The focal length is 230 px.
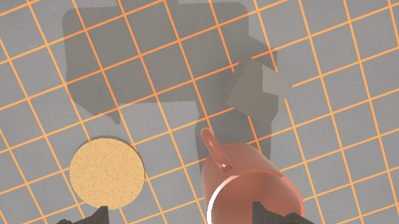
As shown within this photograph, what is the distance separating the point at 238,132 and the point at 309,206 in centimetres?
12.8

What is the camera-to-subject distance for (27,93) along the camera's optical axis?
0.245 metres

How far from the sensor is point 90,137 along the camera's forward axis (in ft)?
0.838

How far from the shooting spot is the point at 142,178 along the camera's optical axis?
26.1 centimetres

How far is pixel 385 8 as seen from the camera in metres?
0.255

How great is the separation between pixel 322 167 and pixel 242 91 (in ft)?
0.493

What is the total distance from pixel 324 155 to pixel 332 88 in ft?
0.258

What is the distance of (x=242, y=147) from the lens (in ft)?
0.794

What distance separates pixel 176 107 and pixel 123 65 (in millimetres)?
75

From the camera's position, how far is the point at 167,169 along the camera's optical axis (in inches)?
10.44

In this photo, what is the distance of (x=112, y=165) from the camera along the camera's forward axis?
0.257 m

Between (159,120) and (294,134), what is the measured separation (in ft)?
0.512

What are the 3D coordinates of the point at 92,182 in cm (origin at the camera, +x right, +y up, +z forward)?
(-12.5, -8.3, 25.8)

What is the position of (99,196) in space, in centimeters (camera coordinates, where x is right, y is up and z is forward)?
(-11.7, -9.9, 26.1)

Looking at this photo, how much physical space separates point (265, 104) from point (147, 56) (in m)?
0.135

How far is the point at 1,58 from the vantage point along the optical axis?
23.9 cm

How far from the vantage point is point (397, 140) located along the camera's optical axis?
27.5cm

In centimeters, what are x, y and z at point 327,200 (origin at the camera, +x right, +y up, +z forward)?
(15.5, -10.7, 28.1)
